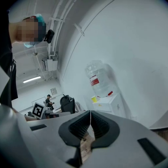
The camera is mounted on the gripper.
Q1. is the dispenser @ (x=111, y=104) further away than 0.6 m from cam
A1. no

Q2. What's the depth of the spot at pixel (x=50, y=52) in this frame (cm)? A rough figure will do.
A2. 155 cm

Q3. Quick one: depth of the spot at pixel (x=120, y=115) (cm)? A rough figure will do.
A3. 44 cm

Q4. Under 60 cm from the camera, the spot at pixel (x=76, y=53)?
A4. no

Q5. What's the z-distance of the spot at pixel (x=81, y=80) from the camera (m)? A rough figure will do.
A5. 1.28 m

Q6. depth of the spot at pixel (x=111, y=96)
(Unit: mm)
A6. 508 mm

